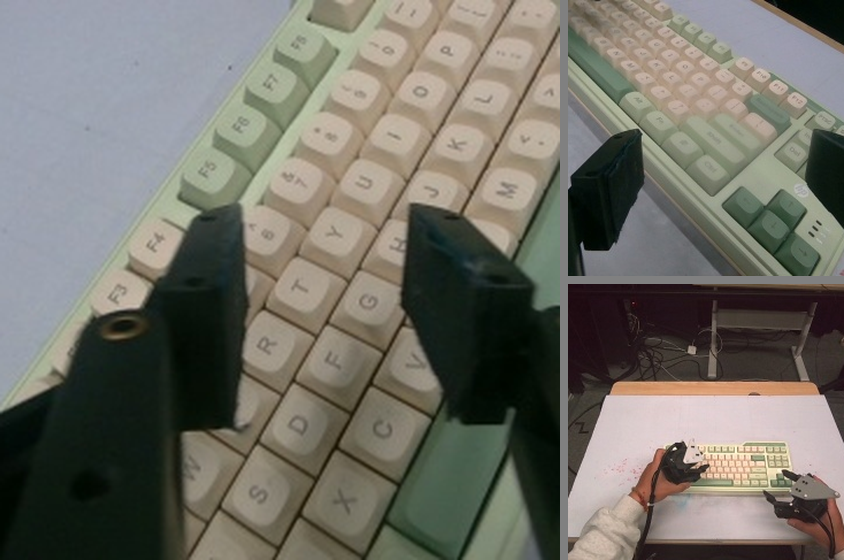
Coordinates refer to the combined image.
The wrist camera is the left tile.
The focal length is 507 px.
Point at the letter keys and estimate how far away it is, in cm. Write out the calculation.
Pixel: (353, 234)
Opposite edges: (325, 268), (351, 215)
Span in the image = sqrt((351 - 325)**2 + (268 - 215)**2) = 59 px
Real span ~ 1.7 cm
Depth = focal length * real span / span in the image = 507 * 1.7 / 59 = 14.6 cm
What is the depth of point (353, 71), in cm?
16.6
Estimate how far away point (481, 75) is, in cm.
16.2
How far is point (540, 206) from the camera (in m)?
0.147
